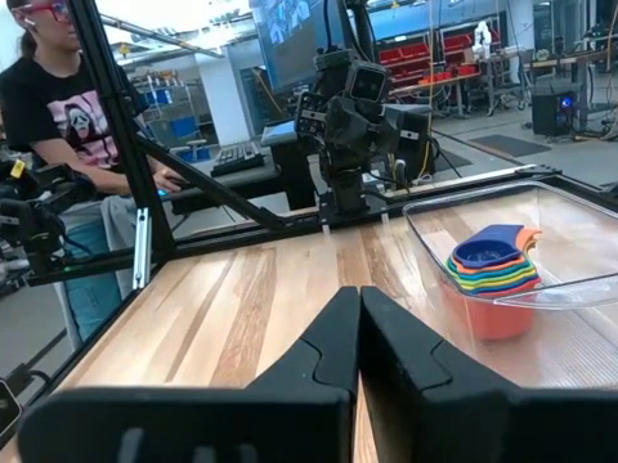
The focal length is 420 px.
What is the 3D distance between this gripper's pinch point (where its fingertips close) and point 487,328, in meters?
0.293

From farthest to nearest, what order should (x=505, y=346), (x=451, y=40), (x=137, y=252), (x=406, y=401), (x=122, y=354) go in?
(x=451, y=40) > (x=137, y=252) > (x=122, y=354) > (x=505, y=346) > (x=406, y=401)

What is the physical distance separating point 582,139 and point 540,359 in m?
4.507

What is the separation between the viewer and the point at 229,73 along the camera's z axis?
4.326 metres

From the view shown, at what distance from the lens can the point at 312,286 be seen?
0.572 meters

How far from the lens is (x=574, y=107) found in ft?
13.479

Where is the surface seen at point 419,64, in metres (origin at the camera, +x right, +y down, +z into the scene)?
(1.185, -1.791, 4.433)

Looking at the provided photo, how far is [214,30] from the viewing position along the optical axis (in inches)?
161.56

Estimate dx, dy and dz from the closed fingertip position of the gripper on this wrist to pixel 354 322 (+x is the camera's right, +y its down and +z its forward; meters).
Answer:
(-0.005, -0.001, -0.027)

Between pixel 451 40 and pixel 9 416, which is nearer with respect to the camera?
pixel 9 416

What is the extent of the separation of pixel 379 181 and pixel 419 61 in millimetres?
4063

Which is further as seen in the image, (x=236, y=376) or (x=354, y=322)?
(x=236, y=376)

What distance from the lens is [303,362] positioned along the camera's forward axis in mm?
65

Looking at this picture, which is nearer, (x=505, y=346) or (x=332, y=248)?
(x=505, y=346)

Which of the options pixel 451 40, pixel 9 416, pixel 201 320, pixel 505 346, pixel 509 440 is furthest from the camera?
pixel 451 40

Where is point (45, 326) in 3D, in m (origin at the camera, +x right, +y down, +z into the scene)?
(-1.747, 0.629, 2.786)

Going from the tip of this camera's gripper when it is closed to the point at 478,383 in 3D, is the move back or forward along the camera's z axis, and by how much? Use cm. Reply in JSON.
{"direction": "back", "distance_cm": 5.1}

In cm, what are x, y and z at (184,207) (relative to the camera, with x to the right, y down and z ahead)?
(-32.0, -6.1, 108.5)

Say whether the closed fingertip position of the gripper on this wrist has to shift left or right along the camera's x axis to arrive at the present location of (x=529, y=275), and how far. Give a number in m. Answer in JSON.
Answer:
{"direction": "right", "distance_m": 0.177}

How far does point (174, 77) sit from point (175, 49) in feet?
0.888

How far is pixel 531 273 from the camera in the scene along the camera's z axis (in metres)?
0.354

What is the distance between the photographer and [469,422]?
0.145 feet

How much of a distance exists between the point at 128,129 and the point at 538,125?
185.05 inches

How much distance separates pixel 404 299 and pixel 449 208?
1.046 ft

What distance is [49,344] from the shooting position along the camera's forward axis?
2527 mm

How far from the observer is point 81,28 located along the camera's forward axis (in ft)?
2.157

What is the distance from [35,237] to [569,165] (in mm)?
3718
